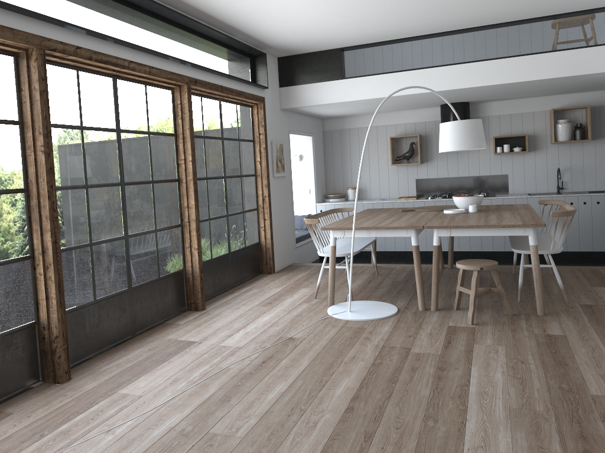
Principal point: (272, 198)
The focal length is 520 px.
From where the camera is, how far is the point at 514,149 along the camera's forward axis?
24.8ft

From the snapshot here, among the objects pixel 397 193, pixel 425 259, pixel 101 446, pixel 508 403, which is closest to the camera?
pixel 101 446

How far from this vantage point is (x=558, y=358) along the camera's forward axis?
3299 mm

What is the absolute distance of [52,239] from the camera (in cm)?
336

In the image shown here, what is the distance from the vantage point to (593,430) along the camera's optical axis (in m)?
2.42

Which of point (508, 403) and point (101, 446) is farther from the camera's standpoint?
point (508, 403)

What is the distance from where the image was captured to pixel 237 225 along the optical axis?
612 centimetres

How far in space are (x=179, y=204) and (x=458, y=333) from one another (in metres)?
2.70

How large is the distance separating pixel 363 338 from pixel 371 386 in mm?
867

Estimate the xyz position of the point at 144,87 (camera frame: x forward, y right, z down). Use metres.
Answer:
(4.56, -1.12, -0.97)

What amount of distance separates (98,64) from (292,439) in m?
2.90

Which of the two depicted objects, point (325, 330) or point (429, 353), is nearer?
point (429, 353)

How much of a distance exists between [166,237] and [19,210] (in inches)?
63.8

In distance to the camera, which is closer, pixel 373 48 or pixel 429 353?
pixel 429 353

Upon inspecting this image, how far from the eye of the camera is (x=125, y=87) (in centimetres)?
432

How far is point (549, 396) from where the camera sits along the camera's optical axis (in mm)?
2789

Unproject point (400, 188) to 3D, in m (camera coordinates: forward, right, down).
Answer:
(8.43, 2.07, -0.16)

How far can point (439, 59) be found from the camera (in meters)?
6.35

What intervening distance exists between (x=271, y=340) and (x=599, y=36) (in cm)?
488

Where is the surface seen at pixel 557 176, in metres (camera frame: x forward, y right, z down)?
(7.50, 4.09, -0.32)

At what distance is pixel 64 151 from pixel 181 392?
184 centimetres

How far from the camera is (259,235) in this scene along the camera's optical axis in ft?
21.8

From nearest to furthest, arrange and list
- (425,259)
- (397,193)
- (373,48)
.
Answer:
(373,48) < (425,259) < (397,193)
